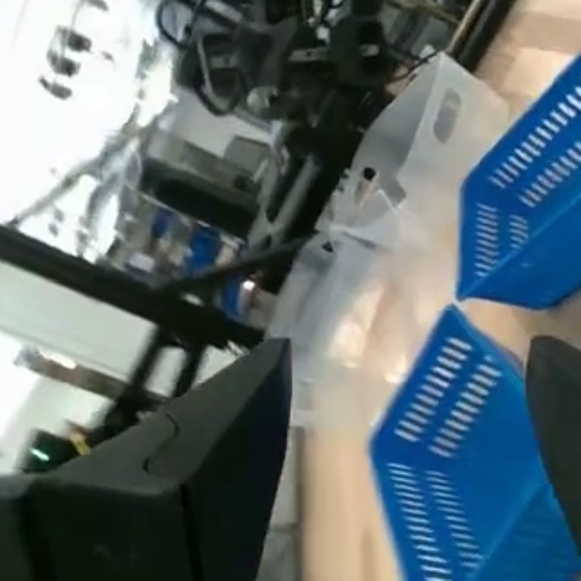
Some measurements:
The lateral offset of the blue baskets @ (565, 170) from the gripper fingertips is 13.0 centimeters to the right.
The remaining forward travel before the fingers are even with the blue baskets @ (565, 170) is 29.7 centimeters.
